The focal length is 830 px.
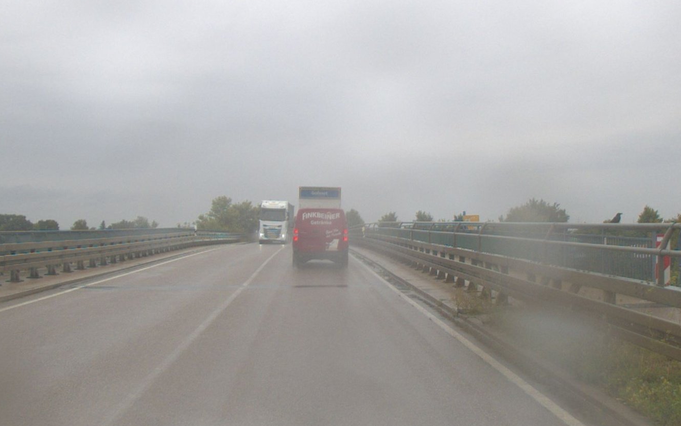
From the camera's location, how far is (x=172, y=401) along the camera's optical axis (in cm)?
698

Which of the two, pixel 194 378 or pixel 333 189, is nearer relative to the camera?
pixel 194 378

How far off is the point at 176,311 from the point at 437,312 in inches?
170

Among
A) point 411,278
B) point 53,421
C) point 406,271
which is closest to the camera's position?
point 53,421

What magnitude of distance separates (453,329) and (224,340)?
10.7 ft

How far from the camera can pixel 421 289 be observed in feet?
59.9

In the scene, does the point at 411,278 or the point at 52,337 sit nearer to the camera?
the point at 52,337

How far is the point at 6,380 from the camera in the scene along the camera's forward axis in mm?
7682

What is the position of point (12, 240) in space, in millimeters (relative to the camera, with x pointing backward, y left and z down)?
(-20657, 8135, 643)

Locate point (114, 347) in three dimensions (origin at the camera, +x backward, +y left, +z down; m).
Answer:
(-9.92, 2.70, 1.53)

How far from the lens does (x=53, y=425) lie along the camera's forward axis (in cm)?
621

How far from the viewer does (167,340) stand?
10.4 m

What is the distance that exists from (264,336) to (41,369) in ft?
11.0

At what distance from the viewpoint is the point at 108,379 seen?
784cm

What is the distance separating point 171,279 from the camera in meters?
21.0

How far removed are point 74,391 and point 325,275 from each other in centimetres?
1919

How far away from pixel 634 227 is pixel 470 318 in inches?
146

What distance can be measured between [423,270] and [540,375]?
15932 mm

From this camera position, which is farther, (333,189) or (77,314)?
(333,189)

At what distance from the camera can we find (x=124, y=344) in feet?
33.5

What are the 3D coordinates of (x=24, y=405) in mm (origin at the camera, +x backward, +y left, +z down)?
(-6833, 2592, 1503)

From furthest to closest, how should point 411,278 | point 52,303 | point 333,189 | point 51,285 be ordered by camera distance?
point 333,189 → point 411,278 → point 51,285 → point 52,303

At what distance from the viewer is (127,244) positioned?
2847 centimetres
